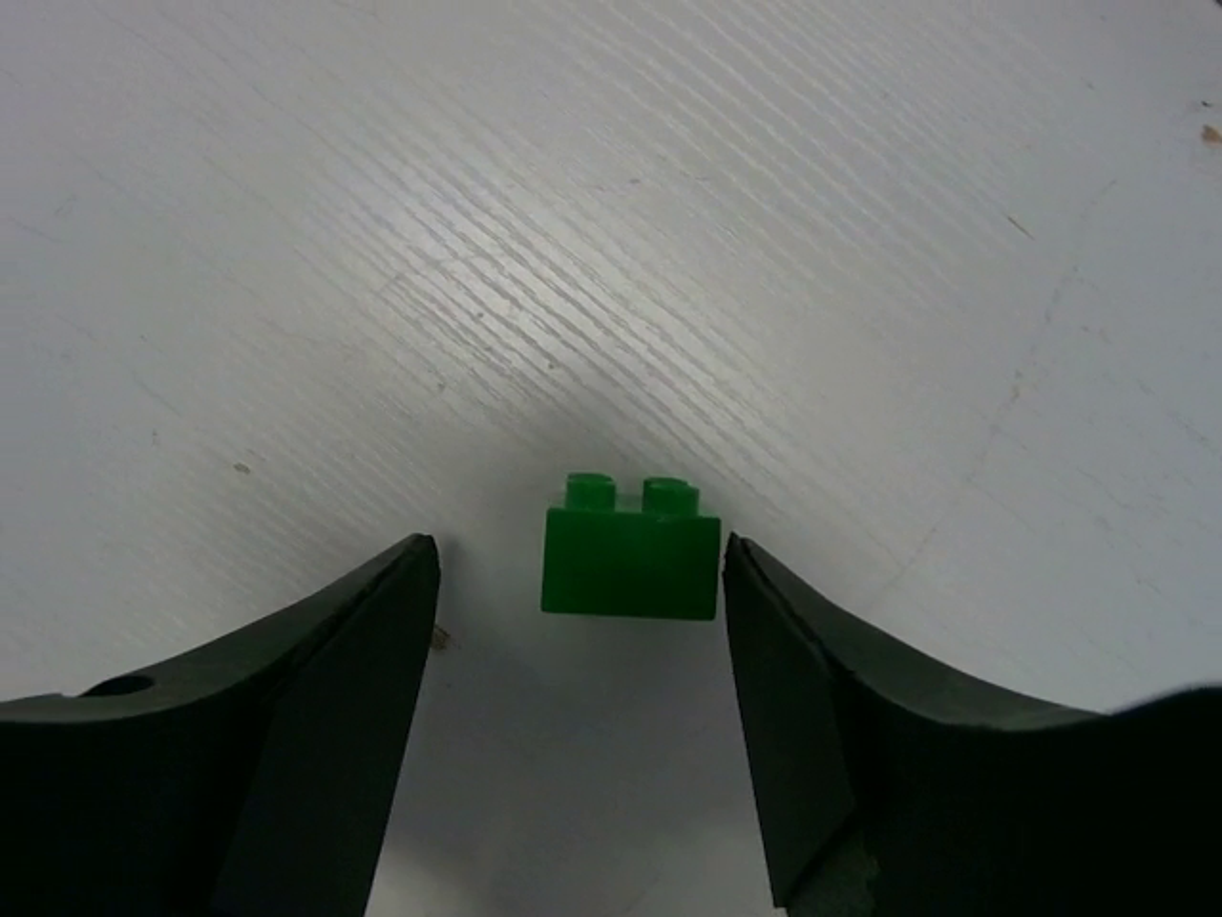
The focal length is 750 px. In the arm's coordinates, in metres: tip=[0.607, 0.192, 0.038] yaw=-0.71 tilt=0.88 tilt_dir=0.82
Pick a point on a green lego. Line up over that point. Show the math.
Green lego: at (621, 558)
Where the gripper would land: (579, 553)
Offset right in the image ≈ 0.007 m
Offset up in the image ≈ 0.001 m
Image right, in the arm's axes = (cos(yaw), sin(yaw)) = (cos(-0.71), sin(-0.71)) = (0.758, -0.652)
Image up, in the arm's axes = (-sin(yaw), cos(yaw)) = (0.652, 0.758)
Move = offset right × image right + offset up × image up = 0.007 × (0.758, -0.652) + 0.001 × (0.652, 0.758) = (0.006, -0.004) m
New position = tip + move = (0.607, 0.192) + (0.006, -0.004) = (0.613, 0.188) m
Distance to move = √(0.006² + (-0.004)²) = 0.007 m
Lined up before moving (within 0.02 m)? 0.007 < 0.02, so yes
